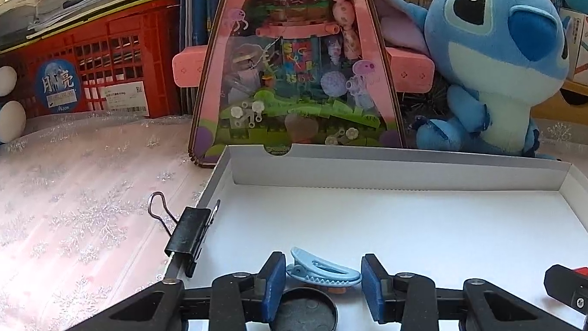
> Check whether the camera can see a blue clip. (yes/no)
yes
